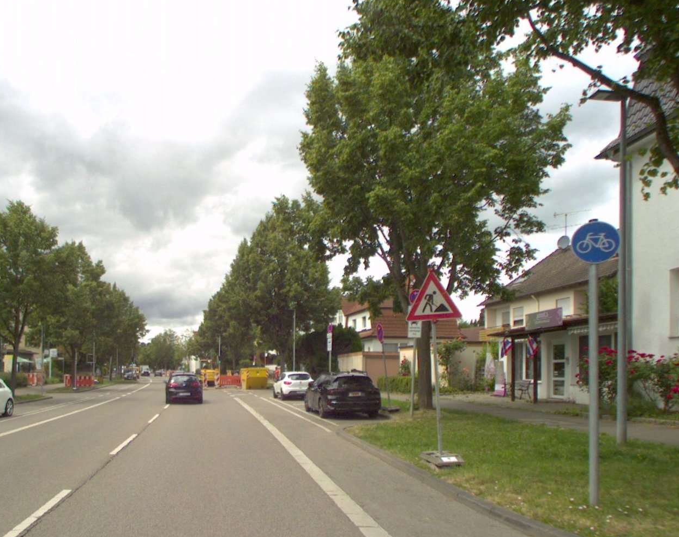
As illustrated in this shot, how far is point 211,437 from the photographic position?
441 inches

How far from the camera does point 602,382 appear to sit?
645 inches

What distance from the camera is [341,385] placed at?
1621 centimetres

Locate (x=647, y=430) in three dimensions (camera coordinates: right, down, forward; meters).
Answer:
(6.07, 3.39, 12.33)

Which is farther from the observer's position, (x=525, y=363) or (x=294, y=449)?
(x=525, y=363)

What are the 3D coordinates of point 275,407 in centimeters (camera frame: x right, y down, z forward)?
(-253, 537, 2047)

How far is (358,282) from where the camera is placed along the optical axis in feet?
69.3

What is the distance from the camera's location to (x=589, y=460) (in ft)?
27.7

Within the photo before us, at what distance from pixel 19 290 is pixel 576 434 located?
77.2 feet

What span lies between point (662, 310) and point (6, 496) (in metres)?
16.3

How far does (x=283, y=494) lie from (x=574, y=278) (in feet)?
109

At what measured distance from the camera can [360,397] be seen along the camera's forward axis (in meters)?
16.2

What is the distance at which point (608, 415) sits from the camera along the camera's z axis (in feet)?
48.9

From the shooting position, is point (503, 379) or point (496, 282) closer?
point (496, 282)

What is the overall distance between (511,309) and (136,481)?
39.5m

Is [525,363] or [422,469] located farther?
[525,363]

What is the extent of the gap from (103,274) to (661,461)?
129 feet

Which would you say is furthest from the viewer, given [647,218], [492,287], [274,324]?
[274,324]

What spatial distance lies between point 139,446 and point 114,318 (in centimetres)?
3207

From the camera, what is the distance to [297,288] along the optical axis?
40025mm

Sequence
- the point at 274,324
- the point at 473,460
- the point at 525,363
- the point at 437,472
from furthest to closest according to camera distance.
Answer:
the point at 274,324 > the point at 525,363 > the point at 473,460 > the point at 437,472

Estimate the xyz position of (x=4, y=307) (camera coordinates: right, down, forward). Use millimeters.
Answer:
(-16049, 1528, 22675)

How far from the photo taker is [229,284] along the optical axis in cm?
4059
